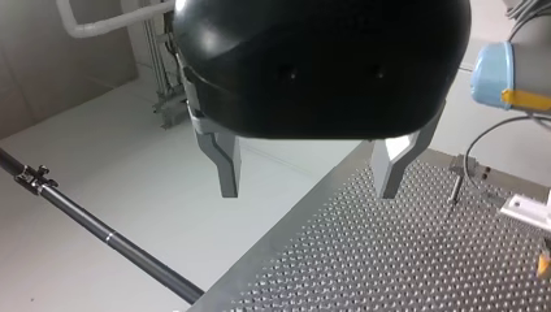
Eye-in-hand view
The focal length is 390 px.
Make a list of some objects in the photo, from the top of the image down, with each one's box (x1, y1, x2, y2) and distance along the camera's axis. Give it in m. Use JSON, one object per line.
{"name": "white pipe", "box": [57, 0, 175, 38], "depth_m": 1.840}
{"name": "metal stand", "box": [140, 0, 187, 129], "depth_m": 2.318}
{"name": "metal stand", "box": [0, 148, 204, 304], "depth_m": 0.902}

